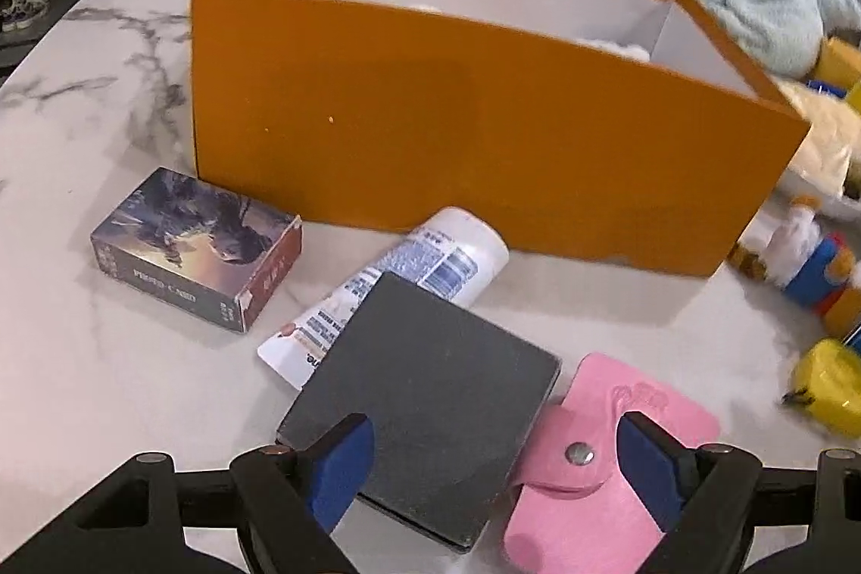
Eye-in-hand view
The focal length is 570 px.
Q: How about the dark grey square box seen at x=450, y=391, does it exceed 20 centimeters across?
[a] Yes
[b] No
A: [b] No
Q: Where along the depth axis is the white printed tube, counting from the camera?
[a] 43.2 centimeters
[b] 24.4 centimeters
A: [b] 24.4 centimeters
Q: If I'm looking through this camera, how far away is the dark grey square box seen at x=450, y=391?
[a] 11.3 centimeters
[b] 27.6 centimeters
[c] 17.7 centimeters
A: [c] 17.7 centimeters
